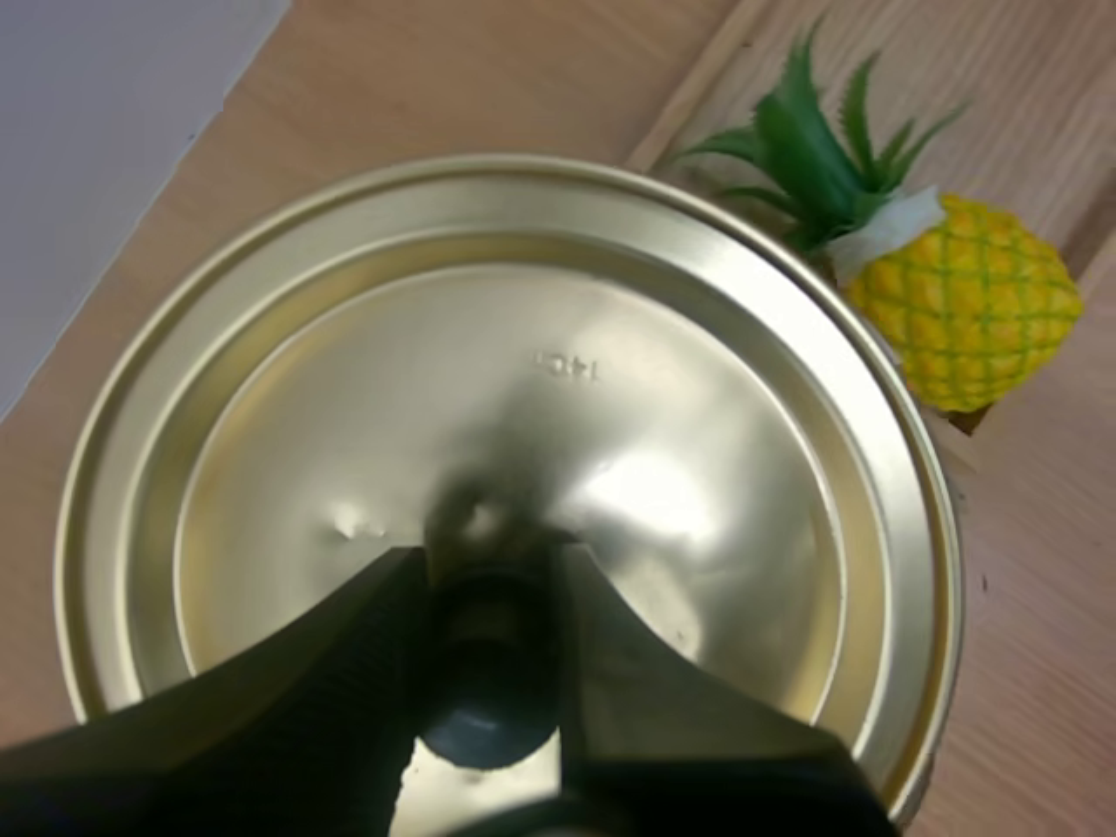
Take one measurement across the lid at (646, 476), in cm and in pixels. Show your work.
Real size ≈ 16.1 cm
Opposite edges: (94, 411), (951, 512)
Size in the image = sqrt((951 - 94)^2 + (512 - 411)^2) = 863 px
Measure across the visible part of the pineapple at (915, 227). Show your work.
Real size ≈ 11.5 cm
Opposite edges: (778, 86), (1046, 361)
Size in the image = sqrt((1046 - 778)^2 + (361 - 86)^2) = 384 px
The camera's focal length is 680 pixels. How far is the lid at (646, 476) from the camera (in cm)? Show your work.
Depth = focal length * real size / size in the image = 680 * 16.1 / 863 = 12.7 cm
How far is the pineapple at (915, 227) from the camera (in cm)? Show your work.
Depth = focal length * real size / size in the image = 680 * 11.5 / 384 = 20.4 cm
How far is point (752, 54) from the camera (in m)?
0.252
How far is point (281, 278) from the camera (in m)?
0.127
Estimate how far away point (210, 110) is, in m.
0.258
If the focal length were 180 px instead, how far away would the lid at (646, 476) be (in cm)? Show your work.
Depth = focal length * real size / size in the image = 180 * 16.1 / 863 = 3.4 cm
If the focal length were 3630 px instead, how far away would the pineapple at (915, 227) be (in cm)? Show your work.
Depth = focal length * real size / size in the image = 3630 * 11.5 / 384 = 108.7 cm
